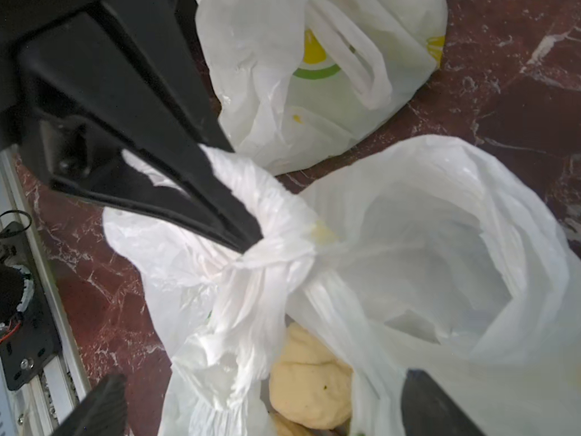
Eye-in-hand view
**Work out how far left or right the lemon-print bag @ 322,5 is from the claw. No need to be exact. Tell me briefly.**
Probably 43 mm right.

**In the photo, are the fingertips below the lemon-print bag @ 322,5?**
Yes.

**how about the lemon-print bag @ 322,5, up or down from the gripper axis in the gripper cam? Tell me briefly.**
Up in the wrist-cam view.

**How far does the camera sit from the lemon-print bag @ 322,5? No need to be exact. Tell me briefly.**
290 mm or so.

